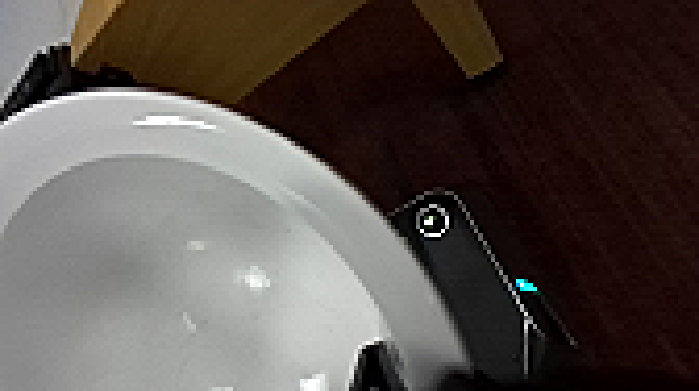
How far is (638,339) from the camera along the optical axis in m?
0.683

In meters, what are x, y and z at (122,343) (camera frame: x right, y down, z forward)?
(-0.098, 0.064, 0.163)

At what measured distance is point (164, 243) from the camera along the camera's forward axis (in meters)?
0.173

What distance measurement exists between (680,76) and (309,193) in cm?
86.7

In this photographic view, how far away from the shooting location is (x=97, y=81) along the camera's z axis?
0.976ft

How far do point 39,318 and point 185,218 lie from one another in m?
0.073

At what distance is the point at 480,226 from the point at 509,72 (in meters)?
0.440

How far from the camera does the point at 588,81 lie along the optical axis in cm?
76.5

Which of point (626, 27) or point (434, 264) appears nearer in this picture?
point (434, 264)

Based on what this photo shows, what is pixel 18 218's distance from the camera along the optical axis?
0.164 m

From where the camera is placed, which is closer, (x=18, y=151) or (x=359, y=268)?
(x=359, y=268)

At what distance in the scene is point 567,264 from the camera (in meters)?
0.758

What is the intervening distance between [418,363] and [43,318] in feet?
0.529

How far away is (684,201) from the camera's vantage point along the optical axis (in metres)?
0.669

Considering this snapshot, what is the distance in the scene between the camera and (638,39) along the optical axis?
726 mm

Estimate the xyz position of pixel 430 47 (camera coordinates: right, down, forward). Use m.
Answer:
(0.209, -0.377, 0.957)

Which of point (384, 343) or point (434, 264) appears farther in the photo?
point (434, 264)

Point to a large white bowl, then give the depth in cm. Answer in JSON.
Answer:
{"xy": [156, 259], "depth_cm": 17.2}
